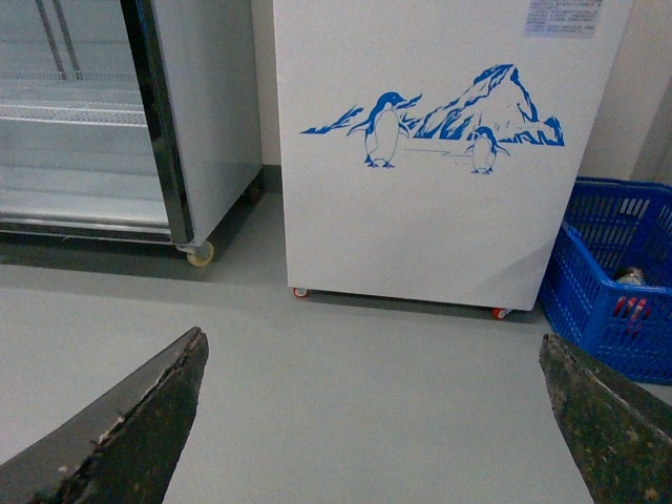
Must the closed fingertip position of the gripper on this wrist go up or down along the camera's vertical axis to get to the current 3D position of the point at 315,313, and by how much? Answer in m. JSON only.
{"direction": "down", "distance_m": 0.097}

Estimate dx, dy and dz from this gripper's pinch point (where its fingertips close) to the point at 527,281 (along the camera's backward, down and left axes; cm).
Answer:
(-70.3, 2.5, -36.1)

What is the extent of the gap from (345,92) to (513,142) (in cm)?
28.0

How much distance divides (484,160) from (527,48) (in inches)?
6.74

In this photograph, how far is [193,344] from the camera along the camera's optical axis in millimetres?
91

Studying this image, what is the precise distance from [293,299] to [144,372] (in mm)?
847

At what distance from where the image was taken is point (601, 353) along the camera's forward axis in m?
0.71

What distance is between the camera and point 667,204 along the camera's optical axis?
0.89 metres

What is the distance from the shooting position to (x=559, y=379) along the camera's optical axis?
9.2 centimetres

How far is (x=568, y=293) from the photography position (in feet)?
2.52

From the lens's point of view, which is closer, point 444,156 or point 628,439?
point 628,439

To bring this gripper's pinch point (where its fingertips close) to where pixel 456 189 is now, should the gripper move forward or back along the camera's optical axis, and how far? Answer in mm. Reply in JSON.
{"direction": "forward", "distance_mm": 615}

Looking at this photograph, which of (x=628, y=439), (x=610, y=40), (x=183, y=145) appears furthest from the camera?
(x=183, y=145)

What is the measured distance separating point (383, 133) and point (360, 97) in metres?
0.07

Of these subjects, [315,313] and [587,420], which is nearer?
[587,420]

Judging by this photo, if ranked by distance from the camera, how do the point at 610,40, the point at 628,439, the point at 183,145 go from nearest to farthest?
the point at 628,439
the point at 610,40
the point at 183,145

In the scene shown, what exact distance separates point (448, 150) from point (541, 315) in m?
0.45

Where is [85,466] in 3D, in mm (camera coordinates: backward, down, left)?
(-60, 30, 36)

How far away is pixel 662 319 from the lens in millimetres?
673

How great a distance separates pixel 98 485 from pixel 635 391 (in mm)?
93

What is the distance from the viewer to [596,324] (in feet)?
2.26

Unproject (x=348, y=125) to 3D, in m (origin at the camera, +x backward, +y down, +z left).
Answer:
(-0.692, -0.218, -0.020)

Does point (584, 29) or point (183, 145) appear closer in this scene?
point (584, 29)

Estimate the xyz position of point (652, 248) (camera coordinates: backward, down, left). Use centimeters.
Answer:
(-92.0, -2.1, -70.2)

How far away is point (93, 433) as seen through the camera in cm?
6.5

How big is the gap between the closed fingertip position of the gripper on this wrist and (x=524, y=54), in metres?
0.65

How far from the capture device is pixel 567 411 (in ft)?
0.29
